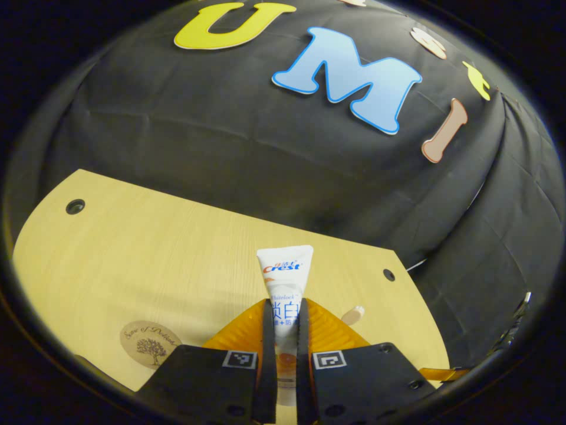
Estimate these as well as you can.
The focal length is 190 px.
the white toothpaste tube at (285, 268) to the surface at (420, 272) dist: 1.017 metres
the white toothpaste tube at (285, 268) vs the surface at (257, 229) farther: the surface at (257, 229)
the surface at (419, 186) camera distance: 0.618 metres
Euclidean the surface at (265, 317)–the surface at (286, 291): 0.029 metres
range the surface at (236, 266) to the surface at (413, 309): 0.584 metres
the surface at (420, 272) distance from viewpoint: 0.764 metres
